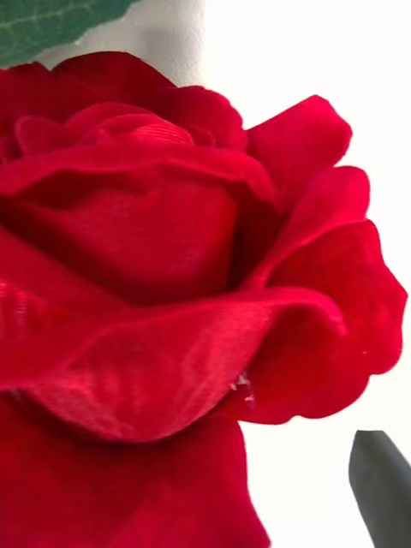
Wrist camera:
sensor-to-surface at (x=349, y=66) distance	8.0 cm
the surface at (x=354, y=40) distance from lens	7.8 cm
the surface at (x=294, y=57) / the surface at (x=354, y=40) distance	1.4 cm
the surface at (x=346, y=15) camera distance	7.7 cm
